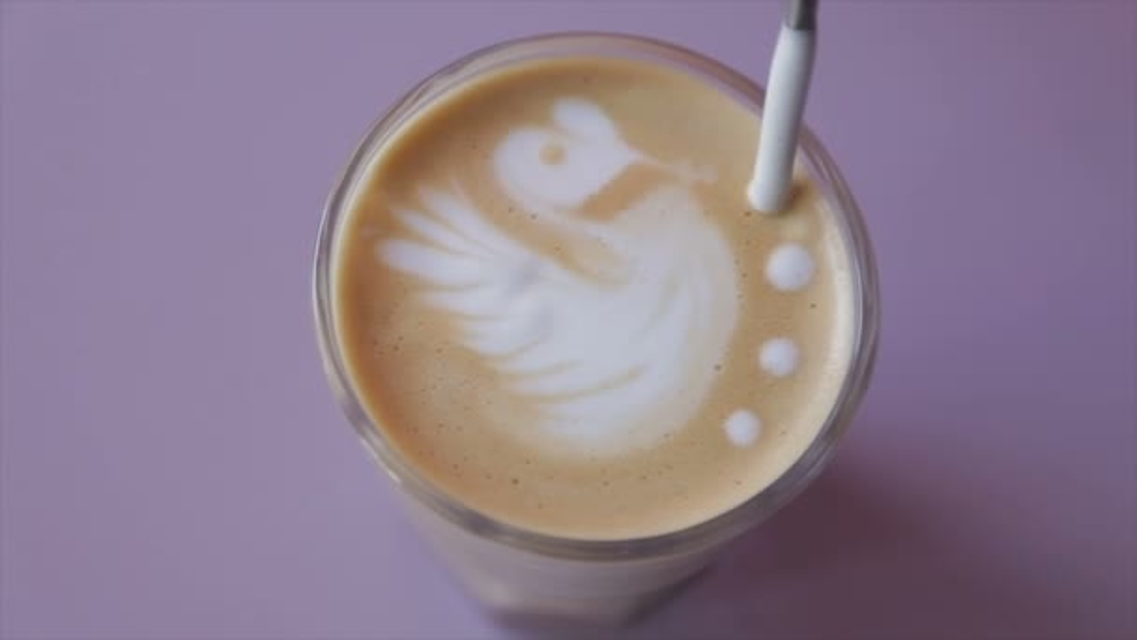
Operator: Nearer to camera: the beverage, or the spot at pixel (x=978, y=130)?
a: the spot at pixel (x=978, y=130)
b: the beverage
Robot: b: the beverage
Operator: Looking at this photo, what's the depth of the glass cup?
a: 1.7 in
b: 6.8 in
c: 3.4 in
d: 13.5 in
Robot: d: 13.5 in
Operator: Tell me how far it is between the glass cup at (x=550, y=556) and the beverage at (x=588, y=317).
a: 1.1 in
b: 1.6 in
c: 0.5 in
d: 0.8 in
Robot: b: 1.6 in
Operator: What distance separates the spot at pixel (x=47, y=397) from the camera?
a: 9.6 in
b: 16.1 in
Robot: b: 16.1 in
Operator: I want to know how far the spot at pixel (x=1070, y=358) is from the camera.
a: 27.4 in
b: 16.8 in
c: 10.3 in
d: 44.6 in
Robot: b: 16.8 in
